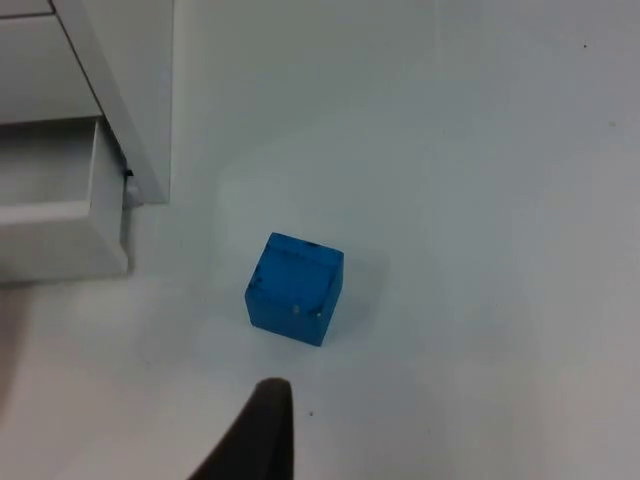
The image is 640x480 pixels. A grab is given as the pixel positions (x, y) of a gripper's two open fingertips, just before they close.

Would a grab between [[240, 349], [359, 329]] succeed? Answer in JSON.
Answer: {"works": false, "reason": "slips"}

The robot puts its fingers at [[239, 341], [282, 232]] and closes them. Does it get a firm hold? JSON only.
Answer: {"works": true}

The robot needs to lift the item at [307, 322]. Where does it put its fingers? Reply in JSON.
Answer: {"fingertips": [[247, 278], [349, 308]]}

